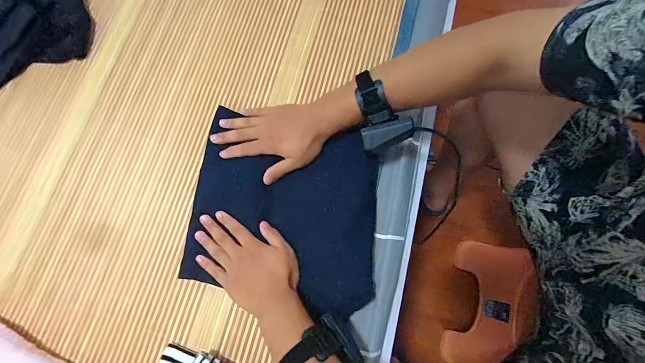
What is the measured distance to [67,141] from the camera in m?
0.525

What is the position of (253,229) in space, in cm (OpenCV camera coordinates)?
(-9.8, 6.8, 44.5)

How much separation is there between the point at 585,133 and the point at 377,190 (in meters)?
0.303

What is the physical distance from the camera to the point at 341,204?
1.548ft

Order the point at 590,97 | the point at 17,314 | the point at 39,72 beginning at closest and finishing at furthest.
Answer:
1. the point at 590,97
2. the point at 17,314
3. the point at 39,72

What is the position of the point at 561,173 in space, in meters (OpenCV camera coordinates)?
(0.357, -0.012, 0.464)

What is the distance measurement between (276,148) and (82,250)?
0.360 meters

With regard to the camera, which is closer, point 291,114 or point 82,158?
point 291,114

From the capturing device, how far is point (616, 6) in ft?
0.860

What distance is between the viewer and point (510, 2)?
139.6cm

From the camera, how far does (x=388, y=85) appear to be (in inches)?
16.46

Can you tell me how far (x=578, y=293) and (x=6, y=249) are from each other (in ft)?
2.503

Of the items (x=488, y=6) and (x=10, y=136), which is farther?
(x=488, y=6)

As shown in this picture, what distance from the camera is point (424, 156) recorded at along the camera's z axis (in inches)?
20.17

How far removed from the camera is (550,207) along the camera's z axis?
481mm

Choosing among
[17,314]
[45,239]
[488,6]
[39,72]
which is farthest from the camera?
[488,6]

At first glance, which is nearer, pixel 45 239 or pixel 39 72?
pixel 45 239

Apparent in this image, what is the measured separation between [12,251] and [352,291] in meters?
0.520

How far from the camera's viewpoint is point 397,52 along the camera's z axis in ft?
2.374

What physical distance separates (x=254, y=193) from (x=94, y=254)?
291 millimetres

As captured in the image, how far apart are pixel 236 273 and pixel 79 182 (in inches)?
13.21

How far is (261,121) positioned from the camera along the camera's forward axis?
1.525 ft

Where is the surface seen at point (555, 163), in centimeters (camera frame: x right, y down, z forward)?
(34.8, -2.8, 46.5)
